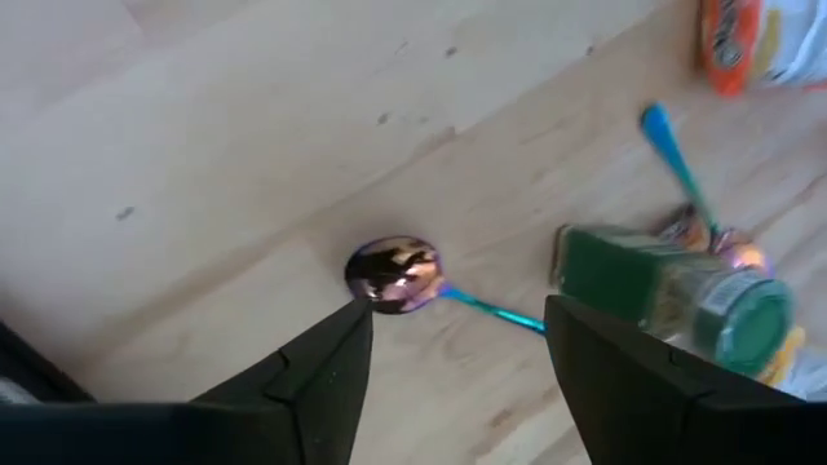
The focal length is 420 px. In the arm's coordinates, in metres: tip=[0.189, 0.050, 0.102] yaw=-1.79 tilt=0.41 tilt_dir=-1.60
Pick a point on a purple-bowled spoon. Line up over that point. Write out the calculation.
Purple-bowled spoon: pixel (393, 274)
Spot straight below the gripper: (353, 221)
Error right in the picture ≈ 0.013 m
Error up in the picture ≈ -0.024 m
Picture right, in the arm's axes = (cos(yaw), sin(yaw)) = (cos(-1.79), sin(-1.79)) = (-0.217, -0.976)
Picture up, in the arm's axes = (-sin(yaw), cos(yaw)) = (0.976, -0.217)
Move = error right · picture right + error up · picture up = 0.013 · (-0.217, -0.976) + (-0.024) · (0.976, -0.217) = (-0.026, -0.007) m
Goal = tip + move = (0.189, 0.050) + (-0.026, -0.007) = (0.163, 0.043) m
Distance to move = √((-0.026)² + (-0.007)²) = 0.027 m
Lined up to begin with (within 0.02 m)? 0.027 ≥ 0.02, so no
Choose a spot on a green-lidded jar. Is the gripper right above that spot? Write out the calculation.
Green-lidded jar: pixel (684, 291)
Spot straight below the gripper: (353, 221)
Error right in the picture ≈ 0.122 m
Error up in the picture ≈ -0.024 m
Picture right, in the arm's axes = (cos(yaw), sin(yaw)) = (cos(-1.79), sin(-1.79)) = (-0.217, -0.976)
Picture up, in the arm's axes = (-sin(yaw), cos(yaw)) = (0.976, -0.217)
Move = error right · picture right + error up · picture up = 0.122 · (-0.217, -0.976) + (-0.024) · (0.976, -0.217) = (-0.050, -0.114) m
Goal = tip + move = (0.189, 0.050) + (-0.050, -0.114) = (0.139, -0.064) m
Distance to move = √((-0.050)² + (-0.114)²) = 0.124 m
Lined up (within 0.02 m)? 0.124 ≥ 0.02, so no
